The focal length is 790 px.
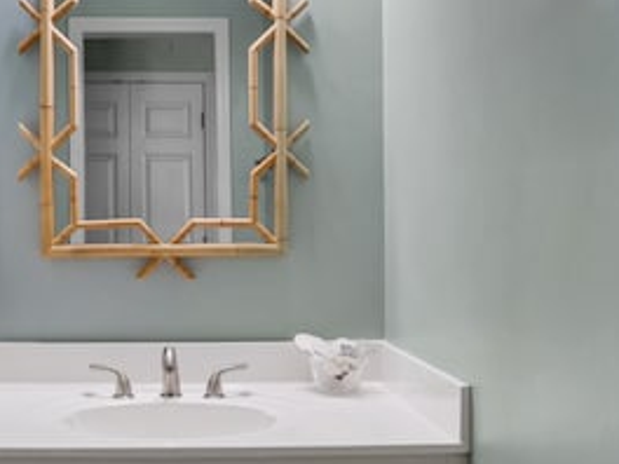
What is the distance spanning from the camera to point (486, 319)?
4.26 ft

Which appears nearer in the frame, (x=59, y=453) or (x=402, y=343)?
(x=59, y=453)

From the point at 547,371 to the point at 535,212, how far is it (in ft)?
0.68

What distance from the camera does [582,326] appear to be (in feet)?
3.26

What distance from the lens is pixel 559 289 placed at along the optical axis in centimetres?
105

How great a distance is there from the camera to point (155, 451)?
1.29 m

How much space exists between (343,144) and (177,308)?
562 millimetres

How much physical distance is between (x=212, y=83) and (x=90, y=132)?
31 centimetres

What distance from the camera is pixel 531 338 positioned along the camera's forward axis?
1.14 m

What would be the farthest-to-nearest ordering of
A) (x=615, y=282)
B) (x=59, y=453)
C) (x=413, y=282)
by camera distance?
1. (x=413, y=282)
2. (x=59, y=453)
3. (x=615, y=282)

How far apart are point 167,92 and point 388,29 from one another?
532mm

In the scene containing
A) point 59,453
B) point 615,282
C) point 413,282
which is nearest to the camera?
point 615,282

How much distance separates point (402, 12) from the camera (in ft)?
5.89

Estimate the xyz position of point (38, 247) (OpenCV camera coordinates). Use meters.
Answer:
(-0.65, 0.04, 1.82)

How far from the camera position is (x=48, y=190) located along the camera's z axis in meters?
1.80

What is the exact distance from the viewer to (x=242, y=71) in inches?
74.7

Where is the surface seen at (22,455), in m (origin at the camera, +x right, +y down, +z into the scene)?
(-0.48, 0.38, 1.25)

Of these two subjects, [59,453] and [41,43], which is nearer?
[59,453]

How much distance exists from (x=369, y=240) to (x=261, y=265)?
266 mm

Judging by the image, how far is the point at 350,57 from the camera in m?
1.96

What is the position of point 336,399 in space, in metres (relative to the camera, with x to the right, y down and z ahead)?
(0.05, 0.36, 1.74)

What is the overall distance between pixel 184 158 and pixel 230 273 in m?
0.30

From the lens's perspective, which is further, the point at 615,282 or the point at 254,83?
the point at 254,83
